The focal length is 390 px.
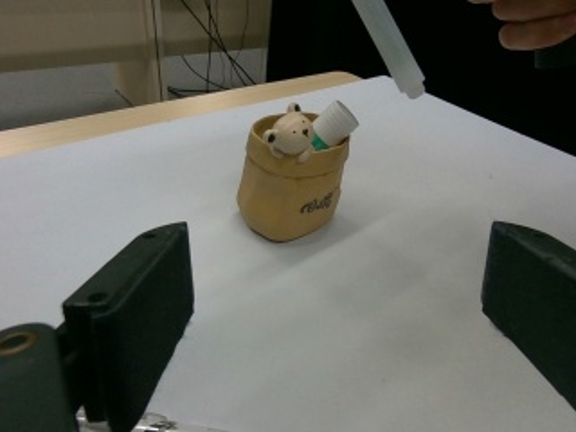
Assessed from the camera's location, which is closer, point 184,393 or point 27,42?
point 184,393

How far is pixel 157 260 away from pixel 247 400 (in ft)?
0.520

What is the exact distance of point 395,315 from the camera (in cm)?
26.0

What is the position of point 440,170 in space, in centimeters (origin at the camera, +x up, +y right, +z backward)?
(5.1, 17.0, -42.8)

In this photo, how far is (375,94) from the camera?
0.597m

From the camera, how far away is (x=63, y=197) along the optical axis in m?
0.327

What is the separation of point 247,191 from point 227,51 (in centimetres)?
175.6

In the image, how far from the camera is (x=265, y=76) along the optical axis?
1.646m

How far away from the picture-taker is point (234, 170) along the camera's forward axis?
0.384m

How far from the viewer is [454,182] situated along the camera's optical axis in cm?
40.7

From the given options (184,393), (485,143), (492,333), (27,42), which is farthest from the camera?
(27,42)

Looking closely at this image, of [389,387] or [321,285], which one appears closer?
[389,387]

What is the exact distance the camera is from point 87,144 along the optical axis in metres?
0.394

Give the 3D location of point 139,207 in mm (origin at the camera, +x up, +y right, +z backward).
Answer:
(7, -121, -325)

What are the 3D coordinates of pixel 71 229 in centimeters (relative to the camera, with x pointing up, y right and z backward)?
(-1.0, -16.1, -29.7)

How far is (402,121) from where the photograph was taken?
1.718ft

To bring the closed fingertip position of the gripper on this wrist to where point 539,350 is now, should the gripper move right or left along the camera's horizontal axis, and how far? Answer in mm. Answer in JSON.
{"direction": "right", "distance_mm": 37}

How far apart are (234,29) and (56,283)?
1.810 metres

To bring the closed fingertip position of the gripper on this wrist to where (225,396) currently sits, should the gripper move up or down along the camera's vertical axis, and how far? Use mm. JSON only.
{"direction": "down", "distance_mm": 88}

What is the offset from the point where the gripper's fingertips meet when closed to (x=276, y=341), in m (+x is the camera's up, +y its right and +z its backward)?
(-0.068, -0.022, -0.125)

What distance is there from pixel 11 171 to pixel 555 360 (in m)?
0.404

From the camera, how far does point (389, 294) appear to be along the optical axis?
27.6cm

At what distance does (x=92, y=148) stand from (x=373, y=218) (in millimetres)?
280

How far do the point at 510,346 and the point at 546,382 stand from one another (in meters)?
0.027

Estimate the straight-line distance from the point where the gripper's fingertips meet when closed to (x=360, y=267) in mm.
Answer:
189

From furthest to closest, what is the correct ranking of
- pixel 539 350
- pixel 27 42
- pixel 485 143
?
pixel 27 42
pixel 485 143
pixel 539 350
